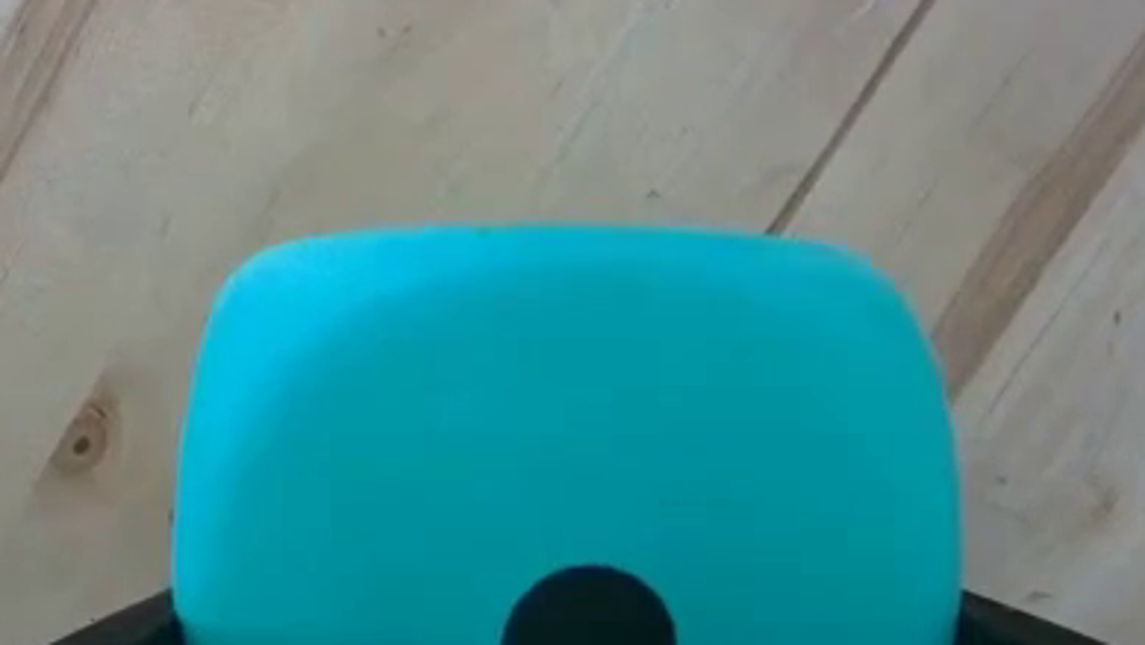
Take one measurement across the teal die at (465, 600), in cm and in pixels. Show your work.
Actual size ≈ 7.7 cm
Opposite edges: (175, 600), (958, 600)
Apparent size = 958 - 175 = 783 px
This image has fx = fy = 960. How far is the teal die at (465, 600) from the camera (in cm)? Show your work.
Distance from the camera = focal length · actual size / apparent size = 960 · 7.7 / 783 = 9.4 cm
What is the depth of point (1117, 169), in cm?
16.7
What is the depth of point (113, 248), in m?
0.17
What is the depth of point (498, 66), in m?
0.16
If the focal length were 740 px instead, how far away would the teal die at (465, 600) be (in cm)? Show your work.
Distance from the camera = focal length · actual size / apparent size = 740 · 7.7 / 783 = 7.3 cm
